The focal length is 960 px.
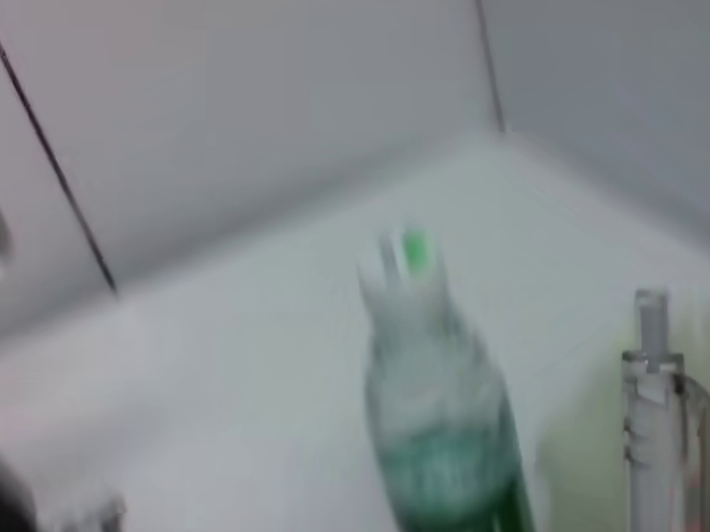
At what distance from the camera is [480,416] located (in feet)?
1.189

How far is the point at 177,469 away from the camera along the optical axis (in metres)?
0.569

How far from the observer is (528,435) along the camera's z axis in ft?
1.693

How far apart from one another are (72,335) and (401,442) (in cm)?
43.0

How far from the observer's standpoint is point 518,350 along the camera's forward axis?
58.0cm

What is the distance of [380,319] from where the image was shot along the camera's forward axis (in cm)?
35.1

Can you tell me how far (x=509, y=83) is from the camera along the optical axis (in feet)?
2.575

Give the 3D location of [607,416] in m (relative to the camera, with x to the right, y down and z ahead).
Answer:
(0.120, 0.072, 0.450)

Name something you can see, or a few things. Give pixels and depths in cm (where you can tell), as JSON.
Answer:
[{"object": "bottle", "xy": [451, 469], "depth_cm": 36.5}, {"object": "pen", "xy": [664, 486]}]

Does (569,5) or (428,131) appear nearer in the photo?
(569,5)

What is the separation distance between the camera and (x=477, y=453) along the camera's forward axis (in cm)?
36.5

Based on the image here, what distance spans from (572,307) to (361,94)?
0.285m

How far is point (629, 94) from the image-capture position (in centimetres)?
63.4

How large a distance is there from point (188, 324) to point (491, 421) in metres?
0.379

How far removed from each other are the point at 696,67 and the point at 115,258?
1.549 ft

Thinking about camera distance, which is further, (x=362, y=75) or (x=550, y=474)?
(x=362, y=75)

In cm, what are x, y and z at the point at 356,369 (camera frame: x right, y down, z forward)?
(0.1, 6.5, 60.5)
